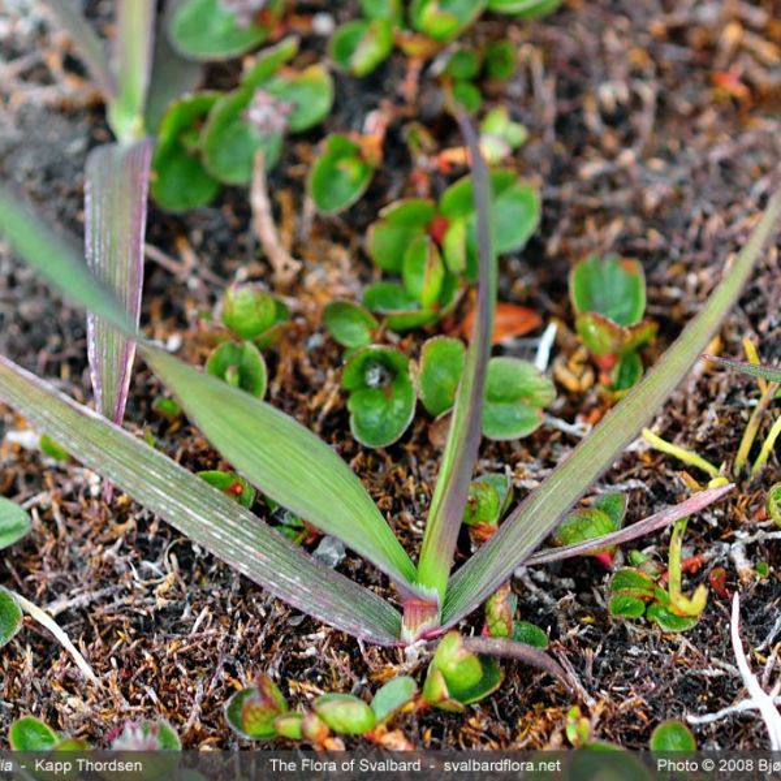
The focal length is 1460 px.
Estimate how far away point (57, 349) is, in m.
0.17
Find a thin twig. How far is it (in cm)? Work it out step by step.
Pixel: (268, 227)
Edge pixels: (255, 155), (285, 284)
Size in the image = sqrt((285 - 255)^2 + (284 - 155)^2) = 132 px
Real size ≈ 1.5 cm
Distance from the camera = focal length * real size / size in the image = 1460 * 1.5 / 132 = 16.6 cm
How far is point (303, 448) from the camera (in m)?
0.13
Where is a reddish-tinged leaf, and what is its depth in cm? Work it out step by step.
Pixel: (116, 262)
Edge pixels: (111, 418), (119, 145)
Size in the image = sqrt((119 - 111)^2 + (418 - 145)^2) = 273 px
Real size ≈ 2.8 cm
Distance from the camera = focal length * real size / size in the image = 1460 * 2.8 / 273 = 15.0 cm
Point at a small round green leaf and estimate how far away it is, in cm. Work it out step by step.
Pixel: (182, 155)
Edge pixels: (177, 210), (189, 95)
Size in the image = sqrt((189 - 177)^2 + (210 - 95)^2) = 116 px
Real size ≈ 1.4 cm
Distance from the camera = focal length * real size / size in the image = 1460 * 1.4 / 116 = 17.6 cm
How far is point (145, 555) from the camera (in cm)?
14.8
